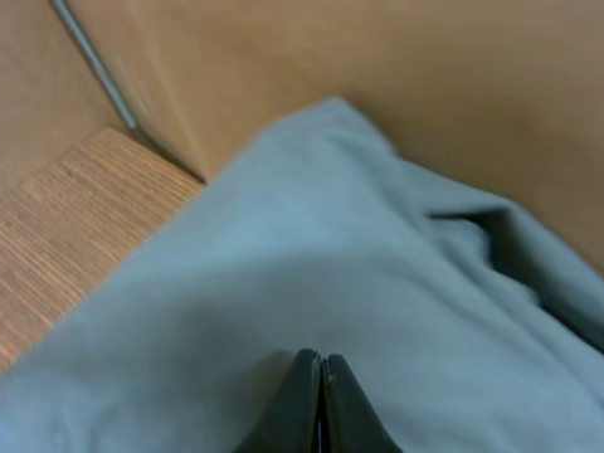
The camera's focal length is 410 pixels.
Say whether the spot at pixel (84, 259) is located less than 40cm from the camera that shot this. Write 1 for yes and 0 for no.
1
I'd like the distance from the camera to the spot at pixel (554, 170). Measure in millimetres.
114mm
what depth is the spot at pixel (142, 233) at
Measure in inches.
11.7in
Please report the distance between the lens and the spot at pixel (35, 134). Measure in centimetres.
30.8cm
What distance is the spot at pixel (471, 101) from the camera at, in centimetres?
11.7cm
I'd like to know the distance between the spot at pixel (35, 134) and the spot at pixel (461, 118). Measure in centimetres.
30.8cm
